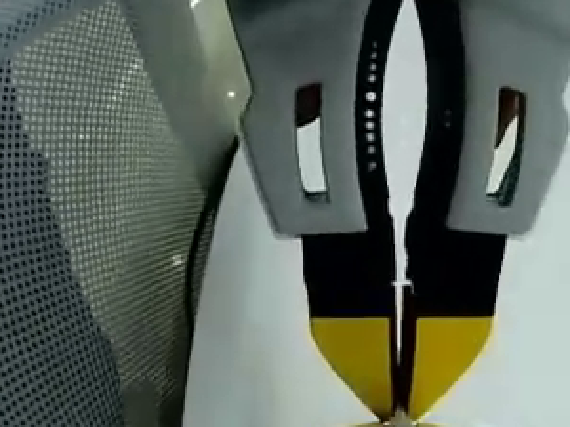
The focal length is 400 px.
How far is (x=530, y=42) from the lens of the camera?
0.231 feet

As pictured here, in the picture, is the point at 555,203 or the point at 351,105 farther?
the point at 555,203

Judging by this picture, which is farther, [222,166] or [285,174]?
[222,166]

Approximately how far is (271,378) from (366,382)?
0.296 feet

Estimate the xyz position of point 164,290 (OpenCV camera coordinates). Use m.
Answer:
(-0.067, 0.041, 0.213)

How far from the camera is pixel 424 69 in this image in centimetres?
42.6

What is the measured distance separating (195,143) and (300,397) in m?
0.171

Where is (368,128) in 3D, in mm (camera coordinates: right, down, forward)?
(21, -21, 99)

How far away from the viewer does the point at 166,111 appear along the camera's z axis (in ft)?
0.791

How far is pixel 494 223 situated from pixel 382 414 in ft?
0.239

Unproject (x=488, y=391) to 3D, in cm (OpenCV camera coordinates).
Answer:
(11.5, 10.7, 20.0)

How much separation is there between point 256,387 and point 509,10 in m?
0.187

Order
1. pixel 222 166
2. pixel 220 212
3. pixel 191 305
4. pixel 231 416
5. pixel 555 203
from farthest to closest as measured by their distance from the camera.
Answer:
pixel 555 203 → pixel 222 166 → pixel 220 212 → pixel 191 305 → pixel 231 416

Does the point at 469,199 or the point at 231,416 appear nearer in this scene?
the point at 469,199

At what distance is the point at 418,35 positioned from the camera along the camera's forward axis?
488 mm

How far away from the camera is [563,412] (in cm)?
19.2

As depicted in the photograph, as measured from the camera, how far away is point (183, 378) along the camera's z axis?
19.9cm

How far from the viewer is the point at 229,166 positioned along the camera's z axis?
294 mm

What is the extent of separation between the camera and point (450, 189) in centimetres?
9.1

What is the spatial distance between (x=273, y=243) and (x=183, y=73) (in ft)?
0.421

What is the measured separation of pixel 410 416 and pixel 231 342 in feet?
0.356

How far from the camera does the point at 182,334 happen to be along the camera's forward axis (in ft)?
0.687

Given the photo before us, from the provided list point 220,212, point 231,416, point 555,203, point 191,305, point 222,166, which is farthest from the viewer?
point 555,203
